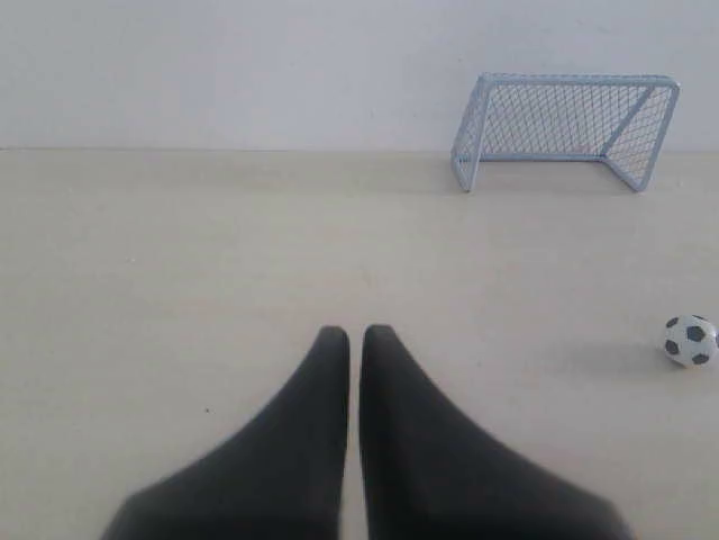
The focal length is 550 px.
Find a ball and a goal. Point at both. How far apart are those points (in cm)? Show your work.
Ball: at (688, 341), depth ≈ 36.9 cm
Goal: at (564, 128), depth ≈ 66.6 cm
Gap in the image plane ≈ 20.5 cm
Depth gap = 66.6 - 36.9 = 29.7 cm
Total distance = sqrt(gap in the image plane^2 + depth gap^2) = sqrt(20.5^2 + 29.7^2) = 36.1 cm
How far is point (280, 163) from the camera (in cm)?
64.7
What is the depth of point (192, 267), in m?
0.462
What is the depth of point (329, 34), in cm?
60.8
